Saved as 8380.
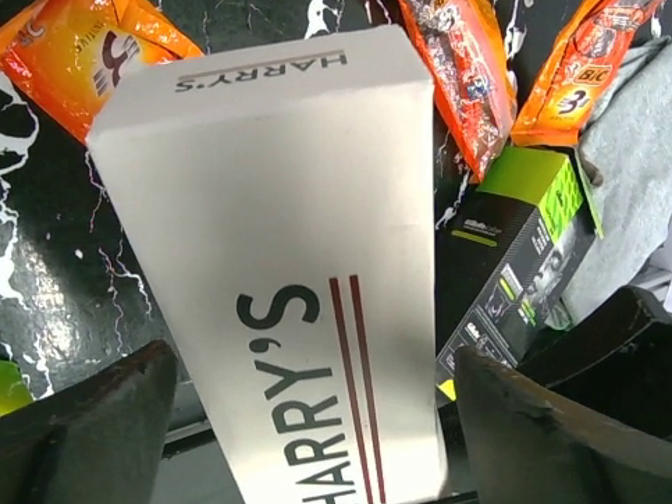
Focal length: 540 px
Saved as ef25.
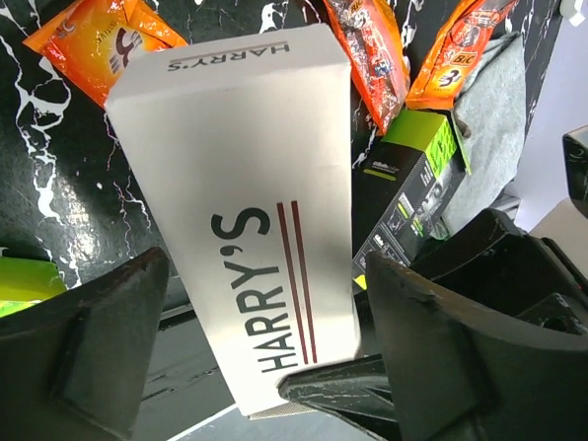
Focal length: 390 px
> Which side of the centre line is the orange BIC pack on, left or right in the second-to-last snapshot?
left
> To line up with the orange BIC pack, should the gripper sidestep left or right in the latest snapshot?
left
